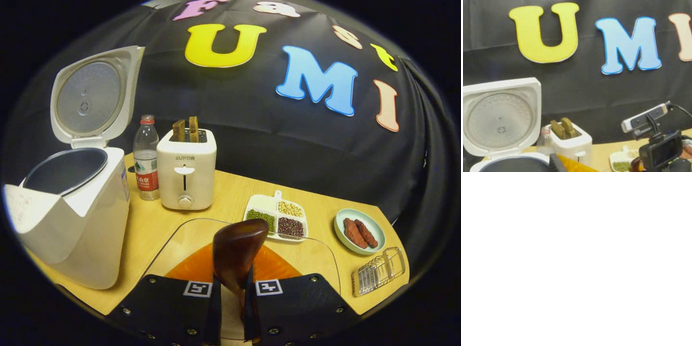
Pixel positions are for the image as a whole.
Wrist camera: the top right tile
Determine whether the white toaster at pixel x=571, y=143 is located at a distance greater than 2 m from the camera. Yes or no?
No.
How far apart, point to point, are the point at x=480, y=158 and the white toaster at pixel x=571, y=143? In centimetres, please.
About 64.7 cm.
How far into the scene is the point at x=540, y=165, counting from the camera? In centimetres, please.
About 53.0 cm.
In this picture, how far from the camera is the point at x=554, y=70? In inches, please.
About 35.9 in.
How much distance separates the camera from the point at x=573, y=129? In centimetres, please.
About 70.9 cm.
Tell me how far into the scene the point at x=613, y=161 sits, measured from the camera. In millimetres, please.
About 724 mm.
